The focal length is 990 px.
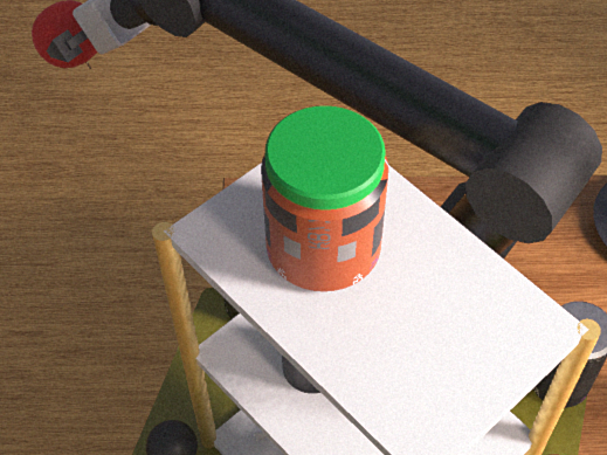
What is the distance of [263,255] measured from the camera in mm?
714

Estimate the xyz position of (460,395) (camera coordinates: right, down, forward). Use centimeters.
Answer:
(10.3, 11.1, 64.9)

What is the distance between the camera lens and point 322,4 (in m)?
2.500

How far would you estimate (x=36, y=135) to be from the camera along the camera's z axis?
2.260 m

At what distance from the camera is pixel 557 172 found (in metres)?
0.819

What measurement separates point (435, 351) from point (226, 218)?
184mm

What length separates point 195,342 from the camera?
33.81 inches

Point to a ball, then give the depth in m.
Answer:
(171, 446), 0.988 m

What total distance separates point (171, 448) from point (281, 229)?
0.419 meters

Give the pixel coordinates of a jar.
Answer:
(324, 197)

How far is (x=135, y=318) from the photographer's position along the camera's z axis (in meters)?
1.988

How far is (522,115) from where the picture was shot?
87.0 cm

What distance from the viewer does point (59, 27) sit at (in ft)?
3.897

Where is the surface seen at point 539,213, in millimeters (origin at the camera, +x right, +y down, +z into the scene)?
(198, -12, 822)
